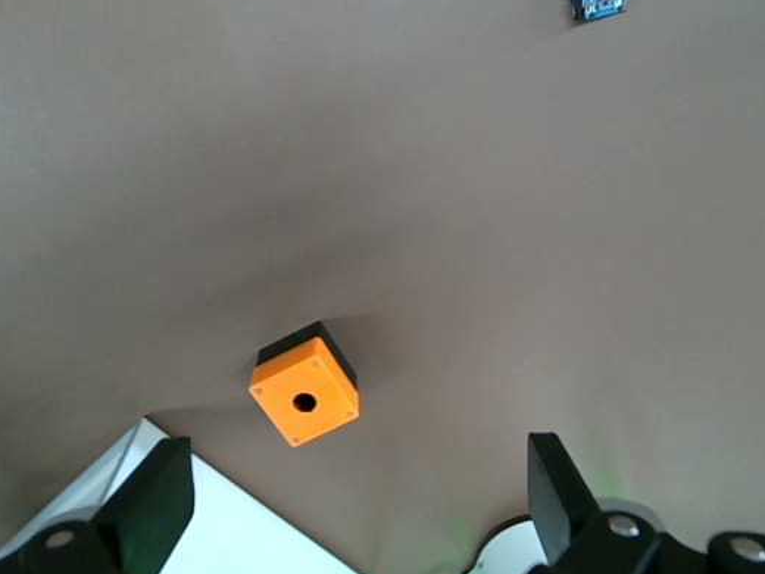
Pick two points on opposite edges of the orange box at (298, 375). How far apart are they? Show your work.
True span ≈ 9.8 cm
Edges: (280, 340), (328, 431)
Span in pixels = √((328 − 280)² + (431 − 340)²) = 103 px
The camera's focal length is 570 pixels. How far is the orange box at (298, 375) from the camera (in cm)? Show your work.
Distance = focal length × true span / span in pixels = 570 × 9.8 / 103 = 54.2 cm
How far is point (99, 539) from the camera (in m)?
0.107
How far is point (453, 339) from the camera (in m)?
0.575
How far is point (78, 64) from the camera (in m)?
0.456
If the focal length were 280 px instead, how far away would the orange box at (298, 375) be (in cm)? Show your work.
Distance = focal length × true span / span in pixels = 280 × 9.8 / 103 = 26.6 cm
